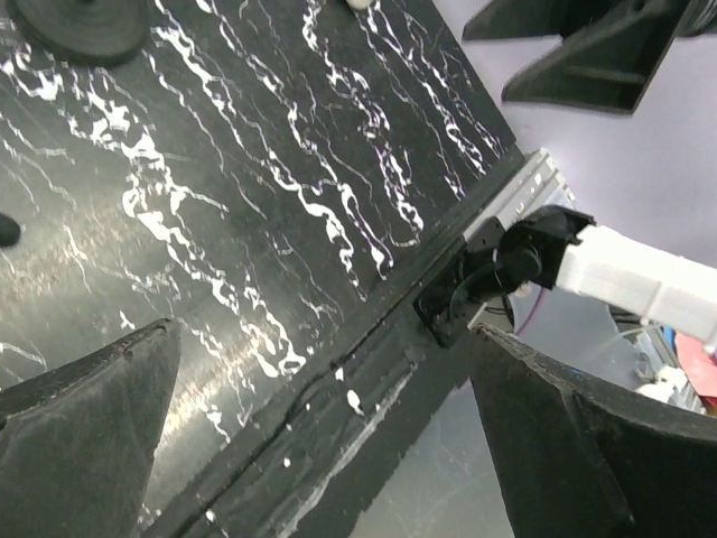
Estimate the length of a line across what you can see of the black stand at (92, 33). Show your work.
Real size ≈ 9.8 cm
Edges: (24, 33), (148, 33)
Size in the image = 148 − 24 = 124 px
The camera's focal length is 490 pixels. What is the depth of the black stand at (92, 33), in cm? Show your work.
Distance from the camera = focal length × real size / size in the image = 490 × 9.8 / 124 = 38.7 cm
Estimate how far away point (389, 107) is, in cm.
59.3
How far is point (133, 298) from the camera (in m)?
0.39
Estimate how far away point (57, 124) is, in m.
0.38
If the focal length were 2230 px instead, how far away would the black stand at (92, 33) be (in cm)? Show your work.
Distance from the camera = focal length × real size / size in the image = 2230 × 9.8 / 124 = 176.2 cm
